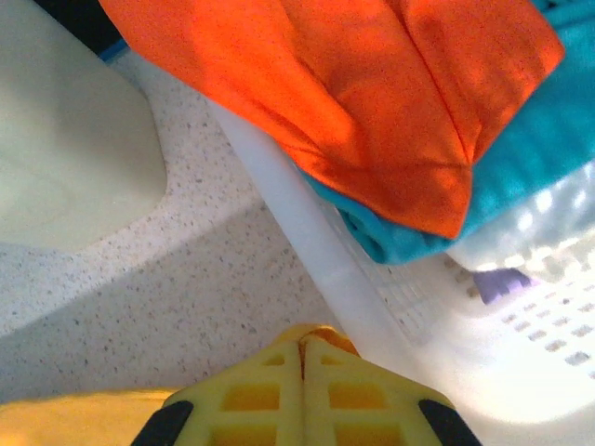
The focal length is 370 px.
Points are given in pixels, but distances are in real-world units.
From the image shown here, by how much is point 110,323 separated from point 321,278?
0.215 m

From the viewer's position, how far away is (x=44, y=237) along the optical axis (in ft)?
0.853

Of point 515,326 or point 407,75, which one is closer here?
point 407,75

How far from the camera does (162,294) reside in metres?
0.260

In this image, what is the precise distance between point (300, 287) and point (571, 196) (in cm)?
14.6

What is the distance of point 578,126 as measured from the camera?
0.447 feet

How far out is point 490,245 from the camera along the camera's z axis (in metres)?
0.150

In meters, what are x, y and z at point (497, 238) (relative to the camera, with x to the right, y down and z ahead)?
(0.082, 0.005, 0.148)

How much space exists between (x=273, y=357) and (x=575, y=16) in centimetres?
16.0

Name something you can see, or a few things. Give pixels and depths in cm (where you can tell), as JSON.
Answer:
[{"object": "orange-red shirt", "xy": [353, 84], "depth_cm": 14.6}, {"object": "teal shirt", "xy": [521, 158], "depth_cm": 14.1}, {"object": "white basket", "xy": [418, 307]}]

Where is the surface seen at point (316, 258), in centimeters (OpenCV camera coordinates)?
(0.6, 1.1, 12.4)

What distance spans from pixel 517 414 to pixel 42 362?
0.324 metres

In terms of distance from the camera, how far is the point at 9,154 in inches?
7.09

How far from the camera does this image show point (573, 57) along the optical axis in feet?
0.443

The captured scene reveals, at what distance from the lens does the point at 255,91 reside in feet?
0.437

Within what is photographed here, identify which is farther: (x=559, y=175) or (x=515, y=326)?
(x=515, y=326)

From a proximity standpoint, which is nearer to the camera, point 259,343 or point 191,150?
point 259,343

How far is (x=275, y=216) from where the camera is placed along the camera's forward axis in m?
0.130
